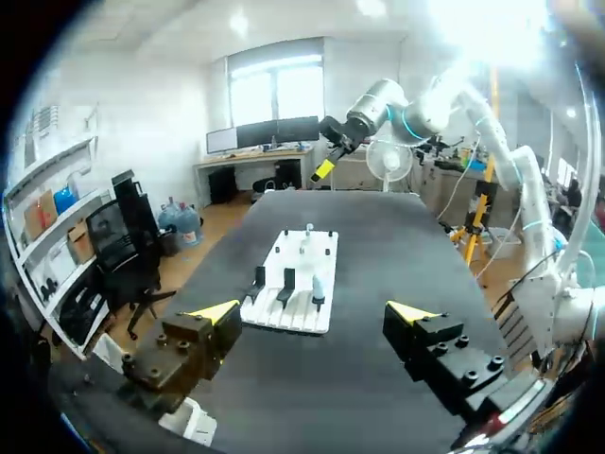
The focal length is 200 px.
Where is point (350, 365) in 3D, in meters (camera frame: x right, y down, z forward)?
(0.055, 0.189, 0.231)

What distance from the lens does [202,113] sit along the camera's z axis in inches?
92.98

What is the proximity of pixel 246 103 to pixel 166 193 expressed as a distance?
1816mm

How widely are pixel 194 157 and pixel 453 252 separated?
3.095 m

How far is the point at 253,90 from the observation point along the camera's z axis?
2.431m

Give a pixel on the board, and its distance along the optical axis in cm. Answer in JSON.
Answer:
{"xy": [301, 257], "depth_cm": 44.8}

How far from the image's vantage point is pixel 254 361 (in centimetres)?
24.1

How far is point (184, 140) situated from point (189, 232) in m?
1.409

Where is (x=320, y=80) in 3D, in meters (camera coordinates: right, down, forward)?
(0.137, -2.144, 2.246)

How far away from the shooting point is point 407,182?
6.598ft

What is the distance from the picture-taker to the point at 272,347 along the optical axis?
10.40 inches

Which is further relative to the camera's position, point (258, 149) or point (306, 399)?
point (258, 149)

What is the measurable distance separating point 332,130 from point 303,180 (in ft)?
6.578

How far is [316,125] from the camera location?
2271 millimetres

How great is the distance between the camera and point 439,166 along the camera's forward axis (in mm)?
1393

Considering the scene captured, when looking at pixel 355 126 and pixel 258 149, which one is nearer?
pixel 355 126

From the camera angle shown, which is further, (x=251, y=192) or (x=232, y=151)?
(x=251, y=192)

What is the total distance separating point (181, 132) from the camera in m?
2.072
